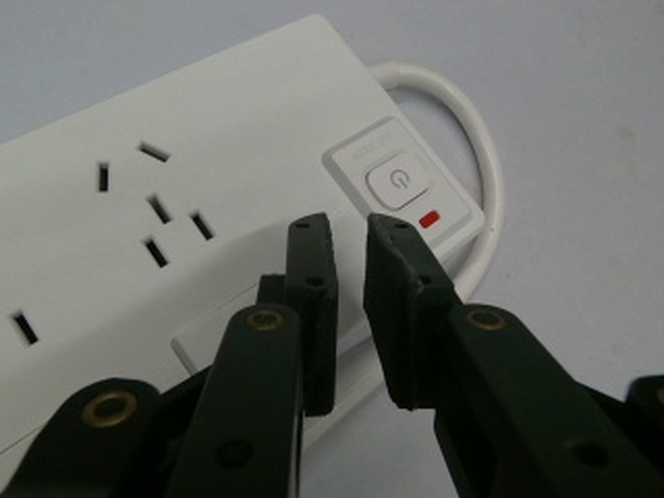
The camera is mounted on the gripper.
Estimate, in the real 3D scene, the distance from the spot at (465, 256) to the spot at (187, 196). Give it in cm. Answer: approx 8.9 cm
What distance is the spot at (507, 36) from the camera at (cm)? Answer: Approximately 19.0 cm.
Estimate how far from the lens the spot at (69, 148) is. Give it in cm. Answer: 10.8 cm.
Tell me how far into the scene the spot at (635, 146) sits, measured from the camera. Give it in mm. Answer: Close to 189 mm.
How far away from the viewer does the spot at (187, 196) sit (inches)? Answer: That's 4.4 in.
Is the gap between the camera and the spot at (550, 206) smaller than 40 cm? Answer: yep
